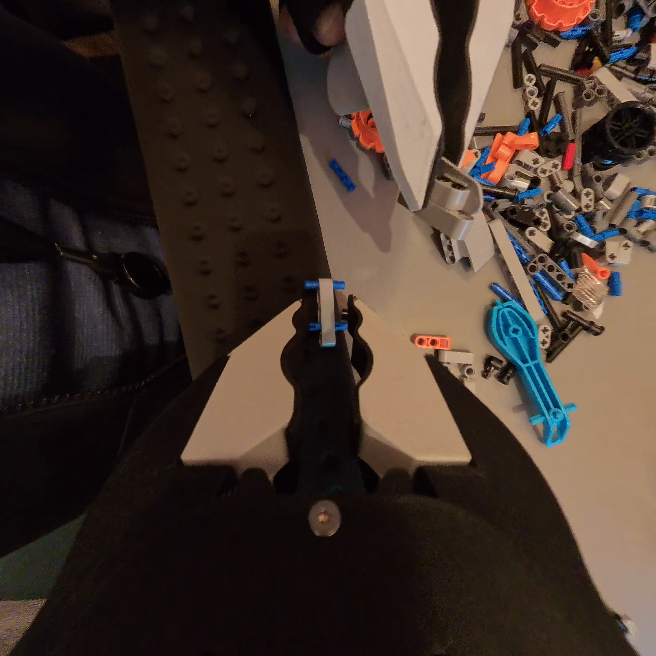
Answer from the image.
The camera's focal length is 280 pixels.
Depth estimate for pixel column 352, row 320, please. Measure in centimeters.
The depth is 13 centimeters.

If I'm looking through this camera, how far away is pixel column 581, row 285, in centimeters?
Depth: 17 centimeters.

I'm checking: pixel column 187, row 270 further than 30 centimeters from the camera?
no

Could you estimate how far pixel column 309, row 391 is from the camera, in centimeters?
Maybe 17 centimeters.

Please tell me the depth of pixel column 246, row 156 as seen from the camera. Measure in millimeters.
Roughly 167 millimeters from the viewpoint.

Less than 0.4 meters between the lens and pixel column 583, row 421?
yes

